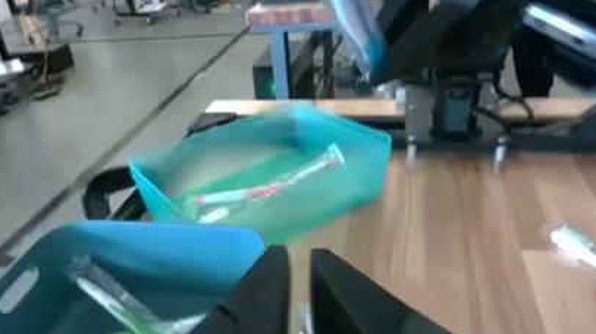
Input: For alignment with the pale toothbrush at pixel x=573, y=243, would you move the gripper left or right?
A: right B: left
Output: A
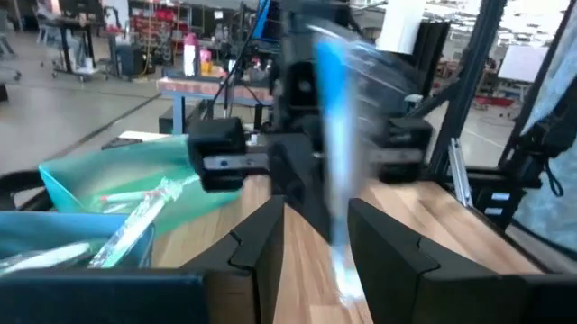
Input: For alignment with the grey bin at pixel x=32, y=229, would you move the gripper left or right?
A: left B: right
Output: A
